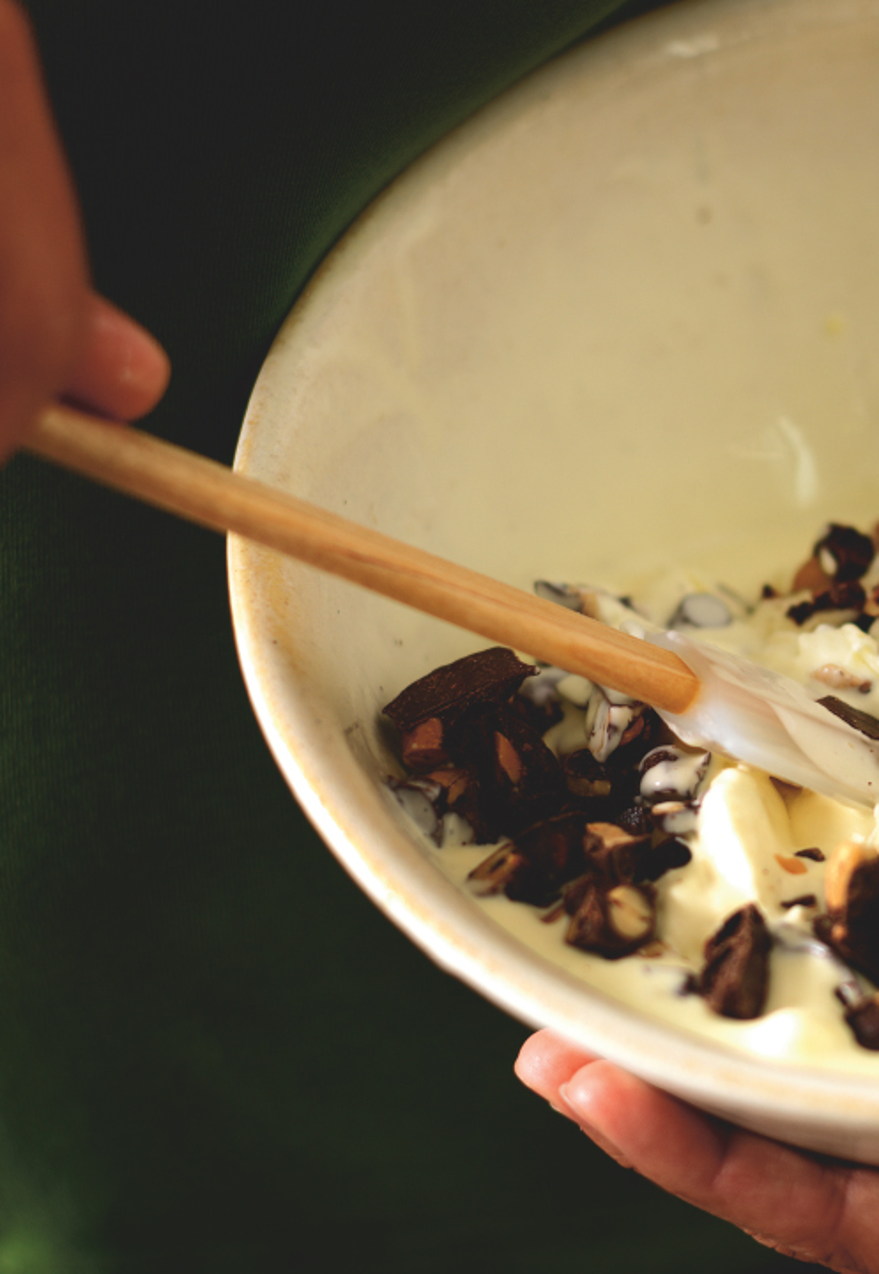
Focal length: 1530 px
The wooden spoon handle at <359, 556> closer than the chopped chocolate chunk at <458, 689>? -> yes
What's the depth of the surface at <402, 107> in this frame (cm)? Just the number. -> 41.3
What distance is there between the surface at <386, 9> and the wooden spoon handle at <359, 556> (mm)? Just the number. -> 155
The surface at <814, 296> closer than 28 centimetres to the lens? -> no
